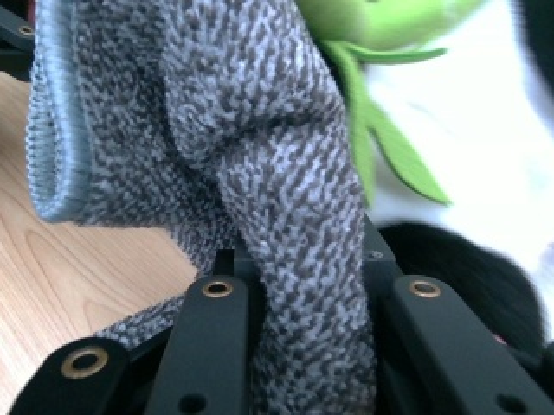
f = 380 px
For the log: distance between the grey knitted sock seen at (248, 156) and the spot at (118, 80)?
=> 3.7 cm
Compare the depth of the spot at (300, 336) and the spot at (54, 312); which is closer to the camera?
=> the spot at (300, 336)
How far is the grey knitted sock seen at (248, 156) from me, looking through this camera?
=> 7.4 cm
